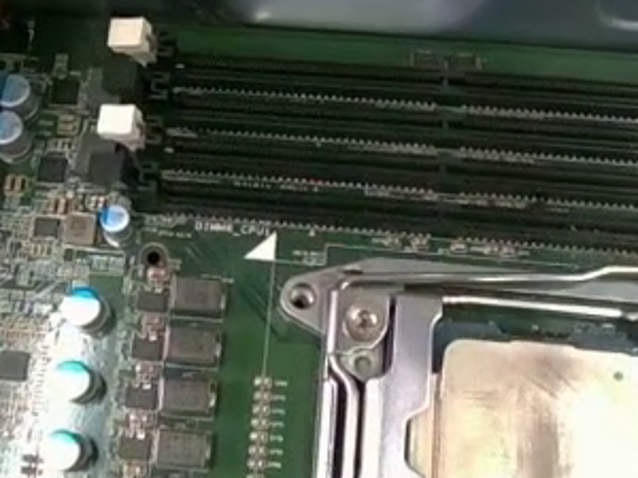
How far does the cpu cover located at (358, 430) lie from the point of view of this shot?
16.7 centimetres or so.
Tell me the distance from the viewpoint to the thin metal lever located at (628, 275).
18.2 centimetres.
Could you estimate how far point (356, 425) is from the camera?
Roughly 16.7 centimetres from the viewpoint.
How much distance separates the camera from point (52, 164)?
Around 18.1 centimetres.
